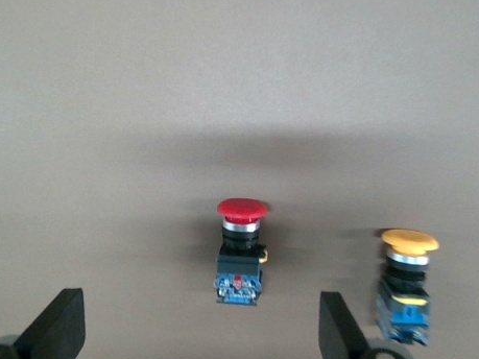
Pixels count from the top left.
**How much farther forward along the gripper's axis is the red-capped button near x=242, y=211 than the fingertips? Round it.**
0.14m

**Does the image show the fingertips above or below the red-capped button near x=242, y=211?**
below

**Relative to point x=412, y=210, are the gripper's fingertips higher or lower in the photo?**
lower

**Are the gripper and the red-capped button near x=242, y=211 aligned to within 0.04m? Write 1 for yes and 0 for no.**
1

